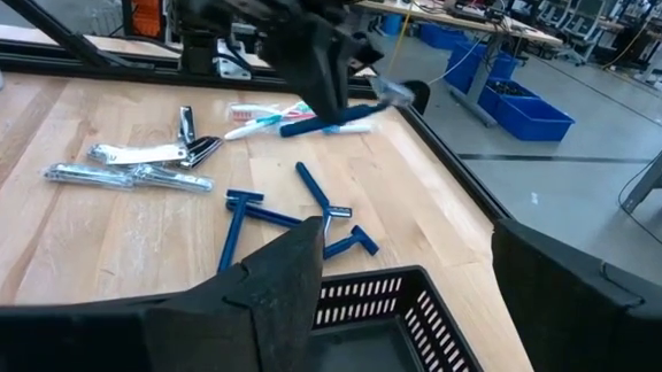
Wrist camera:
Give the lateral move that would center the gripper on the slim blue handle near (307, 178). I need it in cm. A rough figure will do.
9 cm to the left

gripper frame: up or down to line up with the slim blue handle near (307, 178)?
down

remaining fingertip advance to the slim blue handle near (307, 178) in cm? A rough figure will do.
34 cm

